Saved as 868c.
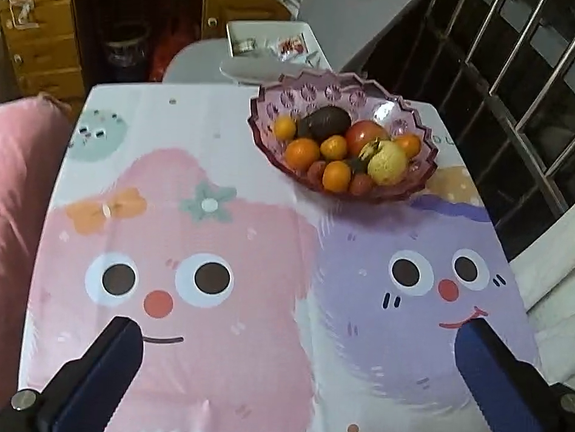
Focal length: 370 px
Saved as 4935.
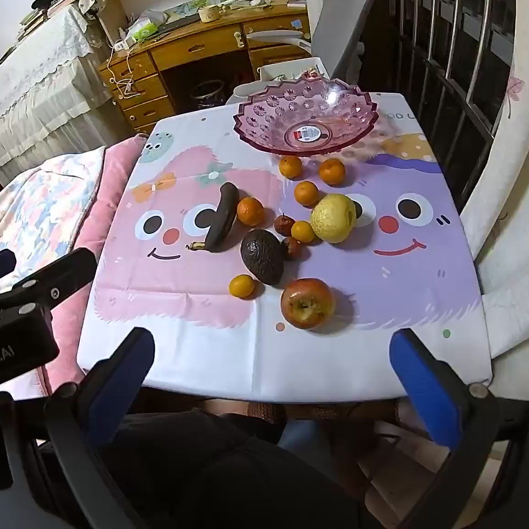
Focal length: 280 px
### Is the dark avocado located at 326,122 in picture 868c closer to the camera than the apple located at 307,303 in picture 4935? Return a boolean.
False

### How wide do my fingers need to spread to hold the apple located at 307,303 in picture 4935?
6.5 centimeters.

